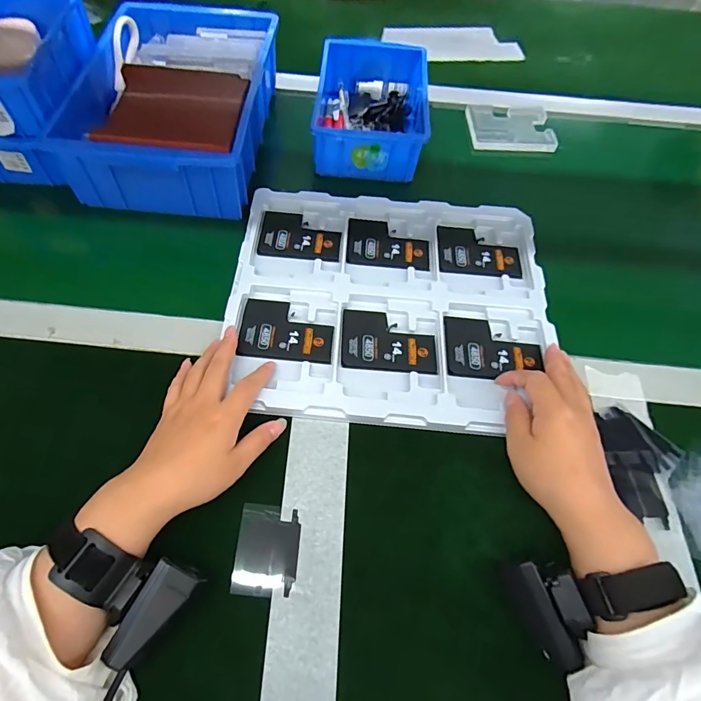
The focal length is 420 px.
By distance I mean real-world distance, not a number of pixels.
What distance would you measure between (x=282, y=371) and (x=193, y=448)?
11.4cm

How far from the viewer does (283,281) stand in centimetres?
44.6

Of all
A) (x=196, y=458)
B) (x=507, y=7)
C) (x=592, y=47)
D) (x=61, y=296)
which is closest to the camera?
(x=196, y=458)

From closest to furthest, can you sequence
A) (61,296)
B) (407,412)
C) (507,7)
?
(407,412)
(61,296)
(507,7)

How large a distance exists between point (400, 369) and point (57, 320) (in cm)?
34.4

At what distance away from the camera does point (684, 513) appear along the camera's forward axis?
0.372 m

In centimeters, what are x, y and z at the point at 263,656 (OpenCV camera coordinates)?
(-6.3, 21.8, 27.6)

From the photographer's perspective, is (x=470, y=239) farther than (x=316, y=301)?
Yes

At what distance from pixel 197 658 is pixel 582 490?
29.8 cm

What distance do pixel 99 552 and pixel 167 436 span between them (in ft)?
0.299

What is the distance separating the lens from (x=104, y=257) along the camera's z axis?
0.576m

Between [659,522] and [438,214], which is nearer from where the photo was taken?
[659,522]

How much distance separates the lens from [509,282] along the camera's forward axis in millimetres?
476

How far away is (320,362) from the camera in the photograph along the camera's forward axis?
1.305ft

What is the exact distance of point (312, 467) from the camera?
349 millimetres

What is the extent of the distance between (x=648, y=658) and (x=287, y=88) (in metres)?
0.759

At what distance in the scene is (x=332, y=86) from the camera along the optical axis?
62.9cm

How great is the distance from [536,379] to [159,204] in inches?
17.49

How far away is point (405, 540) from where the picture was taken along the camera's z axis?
1.077 feet

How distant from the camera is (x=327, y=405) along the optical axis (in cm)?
36.6

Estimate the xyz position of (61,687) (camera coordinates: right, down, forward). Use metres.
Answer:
(-0.163, 0.190, 0.206)

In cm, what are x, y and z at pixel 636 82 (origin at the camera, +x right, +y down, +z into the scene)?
(44.7, -42.0, 74.8)

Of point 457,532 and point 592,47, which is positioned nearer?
point 457,532
